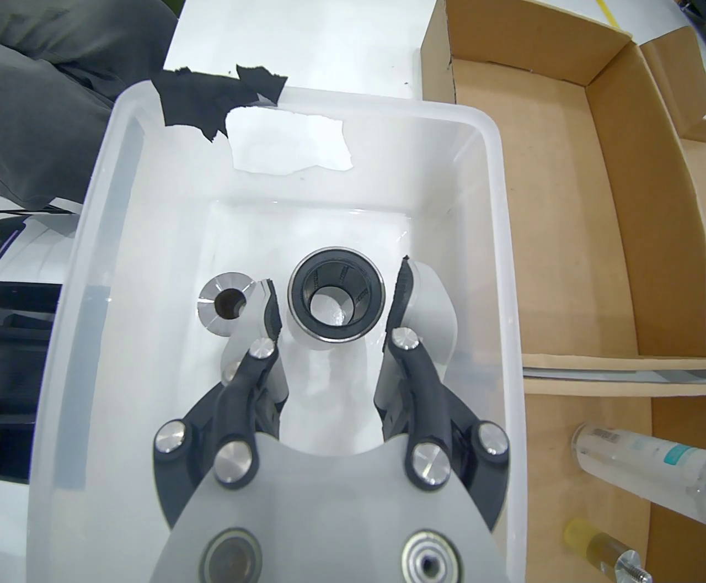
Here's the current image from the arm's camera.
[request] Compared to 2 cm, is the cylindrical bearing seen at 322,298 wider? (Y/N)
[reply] Y
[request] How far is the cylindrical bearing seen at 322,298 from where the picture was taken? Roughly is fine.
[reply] Maybe 8 in.
